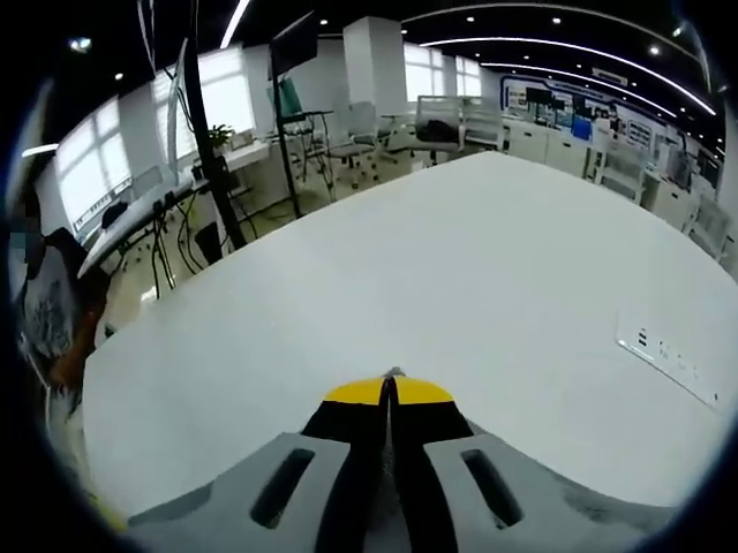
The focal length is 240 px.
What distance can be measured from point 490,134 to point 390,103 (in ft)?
6.947

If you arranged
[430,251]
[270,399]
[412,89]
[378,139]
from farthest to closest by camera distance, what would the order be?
[412,89], [378,139], [430,251], [270,399]

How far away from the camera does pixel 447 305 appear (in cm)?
21.6

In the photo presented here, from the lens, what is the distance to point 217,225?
1.512m

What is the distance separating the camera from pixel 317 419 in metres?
0.076

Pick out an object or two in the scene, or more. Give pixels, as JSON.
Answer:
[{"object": "white power strip", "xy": [676, 360]}, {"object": "person", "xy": [45, 311]}]

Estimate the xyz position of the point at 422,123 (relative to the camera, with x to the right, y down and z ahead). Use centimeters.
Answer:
(41.3, -147.6, 212.4)

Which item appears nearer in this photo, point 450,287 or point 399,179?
point 450,287

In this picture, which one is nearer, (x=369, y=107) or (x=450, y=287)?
(x=450, y=287)

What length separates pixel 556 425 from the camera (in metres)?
0.112

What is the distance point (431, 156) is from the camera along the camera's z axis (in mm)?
2175

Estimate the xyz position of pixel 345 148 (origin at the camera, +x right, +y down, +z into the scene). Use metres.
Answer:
(-0.426, -1.433, 2.593)

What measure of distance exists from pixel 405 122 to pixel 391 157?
2.966 feet

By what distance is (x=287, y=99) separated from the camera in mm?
1108

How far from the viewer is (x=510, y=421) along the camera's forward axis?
12.6 centimetres

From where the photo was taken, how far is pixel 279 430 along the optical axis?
0.438ft

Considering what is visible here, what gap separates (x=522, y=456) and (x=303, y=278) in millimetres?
257

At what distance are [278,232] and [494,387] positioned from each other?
35.5cm
